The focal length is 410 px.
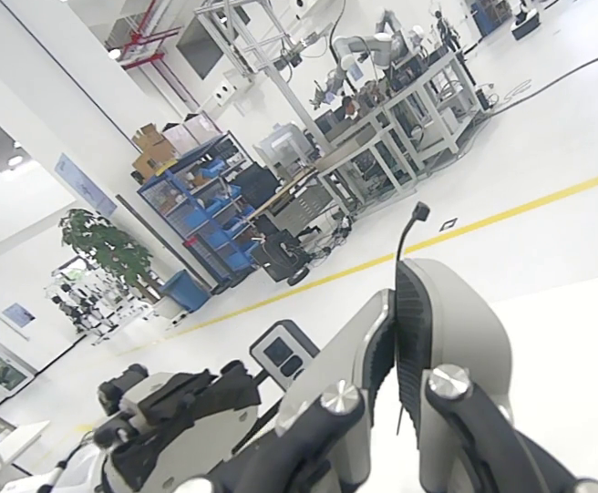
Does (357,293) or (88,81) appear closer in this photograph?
(357,293)

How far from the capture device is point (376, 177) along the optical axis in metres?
4.093

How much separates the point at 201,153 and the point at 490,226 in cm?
328.2

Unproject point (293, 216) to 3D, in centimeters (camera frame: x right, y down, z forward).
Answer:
(-0.3, -27.5, 418.0)

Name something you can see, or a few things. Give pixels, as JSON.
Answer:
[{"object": "thin black zip tie", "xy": [419, 212]}]

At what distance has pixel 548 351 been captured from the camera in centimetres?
39.7

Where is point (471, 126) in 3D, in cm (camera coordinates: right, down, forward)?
(176.3, -121.8, 393.7)

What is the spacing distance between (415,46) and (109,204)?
10.887 feet

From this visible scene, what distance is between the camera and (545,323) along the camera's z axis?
0.437m

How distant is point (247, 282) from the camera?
485.4cm

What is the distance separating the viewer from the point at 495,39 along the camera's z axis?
5.574m

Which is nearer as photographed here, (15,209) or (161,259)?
(161,259)

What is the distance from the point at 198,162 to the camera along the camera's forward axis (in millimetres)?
4614

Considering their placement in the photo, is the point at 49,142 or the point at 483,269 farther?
the point at 49,142

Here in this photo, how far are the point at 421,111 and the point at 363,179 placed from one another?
2.808 ft

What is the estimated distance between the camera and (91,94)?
443.1 centimetres

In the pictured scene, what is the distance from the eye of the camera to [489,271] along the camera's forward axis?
1.781 metres

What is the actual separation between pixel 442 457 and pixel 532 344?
1.411 ft
